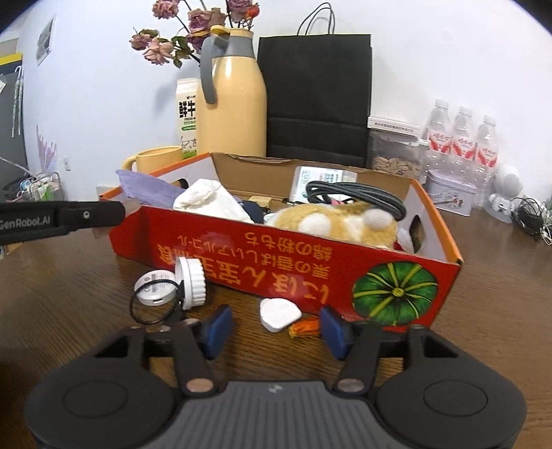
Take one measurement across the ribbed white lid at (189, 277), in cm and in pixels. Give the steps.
Real size ≈ 3.8 cm
Opposite edges: (185, 257), (196, 306)
Size in the image = √((196 - 185)² + (306 - 257)²) = 50 px
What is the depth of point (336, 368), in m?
0.153
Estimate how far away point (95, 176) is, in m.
1.033
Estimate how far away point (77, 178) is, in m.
1.116
